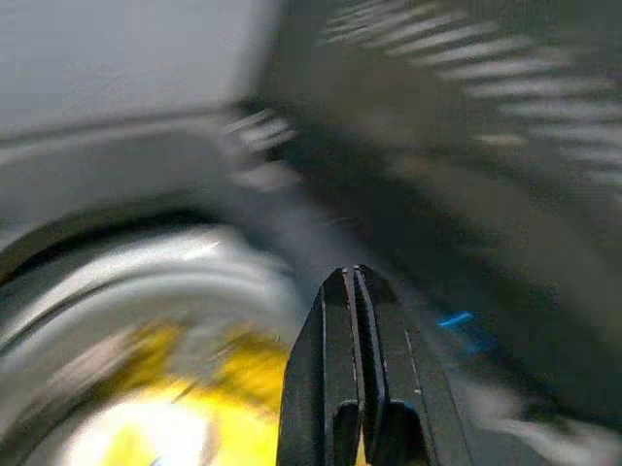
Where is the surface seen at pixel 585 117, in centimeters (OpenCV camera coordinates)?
(14.7, -5.9, 21.0)

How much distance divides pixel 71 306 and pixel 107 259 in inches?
2.13

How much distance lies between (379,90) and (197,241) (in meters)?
0.246

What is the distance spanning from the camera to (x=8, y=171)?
266 millimetres

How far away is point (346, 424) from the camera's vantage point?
66mm

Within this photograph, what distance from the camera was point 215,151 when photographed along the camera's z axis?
0.373m

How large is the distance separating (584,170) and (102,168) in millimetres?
337

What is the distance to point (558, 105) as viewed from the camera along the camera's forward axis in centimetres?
21.9

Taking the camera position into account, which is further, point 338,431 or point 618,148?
point 618,148

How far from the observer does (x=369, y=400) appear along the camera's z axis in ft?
0.243

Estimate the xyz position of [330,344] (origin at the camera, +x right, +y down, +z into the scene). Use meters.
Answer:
(0.004, 0.022, 0.076)

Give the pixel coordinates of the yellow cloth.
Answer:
(187, 404)

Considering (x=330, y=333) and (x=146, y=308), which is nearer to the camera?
(x=330, y=333)

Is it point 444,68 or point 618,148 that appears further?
point 444,68

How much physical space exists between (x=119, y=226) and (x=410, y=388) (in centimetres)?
35.3

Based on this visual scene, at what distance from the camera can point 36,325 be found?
1.174 ft

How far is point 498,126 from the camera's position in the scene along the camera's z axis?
246mm

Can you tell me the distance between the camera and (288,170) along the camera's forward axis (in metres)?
0.365
